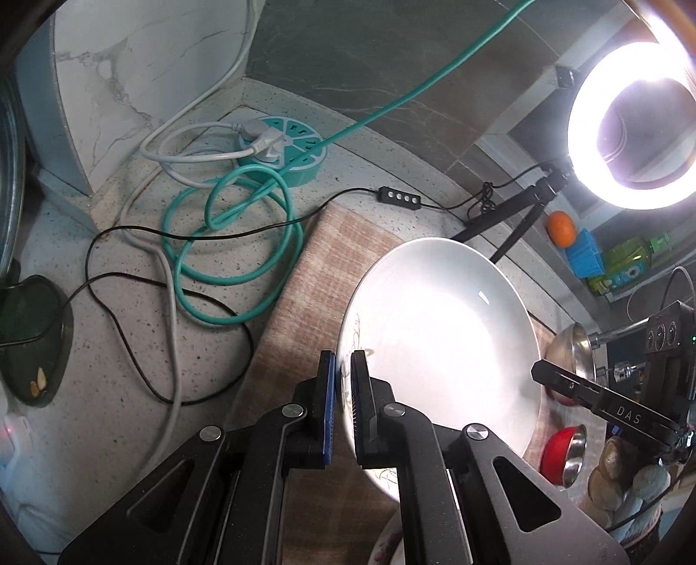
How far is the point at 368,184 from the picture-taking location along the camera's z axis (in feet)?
1.20

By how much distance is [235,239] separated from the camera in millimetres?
256

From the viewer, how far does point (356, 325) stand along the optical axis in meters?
0.14

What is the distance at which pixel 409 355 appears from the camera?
0.16m

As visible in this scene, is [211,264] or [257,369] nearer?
[257,369]

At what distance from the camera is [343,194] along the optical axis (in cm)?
33.7

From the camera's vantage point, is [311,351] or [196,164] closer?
[311,351]

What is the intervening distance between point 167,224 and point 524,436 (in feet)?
1.22

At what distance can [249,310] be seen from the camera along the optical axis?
219 mm

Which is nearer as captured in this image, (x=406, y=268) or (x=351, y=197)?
(x=406, y=268)

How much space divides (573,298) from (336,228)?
61.7 cm

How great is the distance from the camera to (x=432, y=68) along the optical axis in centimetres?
23.9

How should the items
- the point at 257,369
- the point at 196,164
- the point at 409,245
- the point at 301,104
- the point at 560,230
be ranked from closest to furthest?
the point at 409,245, the point at 257,369, the point at 196,164, the point at 301,104, the point at 560,230

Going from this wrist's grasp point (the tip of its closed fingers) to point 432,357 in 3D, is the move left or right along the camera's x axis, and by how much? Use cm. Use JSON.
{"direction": "right", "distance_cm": 6.0}

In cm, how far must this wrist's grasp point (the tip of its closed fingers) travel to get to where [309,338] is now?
8.9

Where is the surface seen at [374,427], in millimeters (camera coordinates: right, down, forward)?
(9, 42, 73)

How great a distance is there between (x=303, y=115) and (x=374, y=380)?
0.39 metres

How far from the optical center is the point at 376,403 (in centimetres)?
8.4

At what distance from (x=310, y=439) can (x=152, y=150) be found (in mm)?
307

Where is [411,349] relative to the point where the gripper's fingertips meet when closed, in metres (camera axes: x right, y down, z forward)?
(0.043, 0.004, 0.033)

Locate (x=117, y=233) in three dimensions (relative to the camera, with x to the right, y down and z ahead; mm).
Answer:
(-233, -57, 199)

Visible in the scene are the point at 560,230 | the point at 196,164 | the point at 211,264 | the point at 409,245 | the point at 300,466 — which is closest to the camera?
the point at 300,466

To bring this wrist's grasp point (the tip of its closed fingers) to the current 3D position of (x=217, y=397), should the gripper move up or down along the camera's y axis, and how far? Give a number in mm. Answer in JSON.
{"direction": "down", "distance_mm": 58}

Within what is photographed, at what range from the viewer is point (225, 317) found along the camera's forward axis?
0.21m

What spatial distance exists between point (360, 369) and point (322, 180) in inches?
11.47

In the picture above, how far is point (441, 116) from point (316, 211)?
22.8 cm

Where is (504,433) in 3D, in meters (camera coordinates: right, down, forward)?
(0.125, 0.112, 0.158)
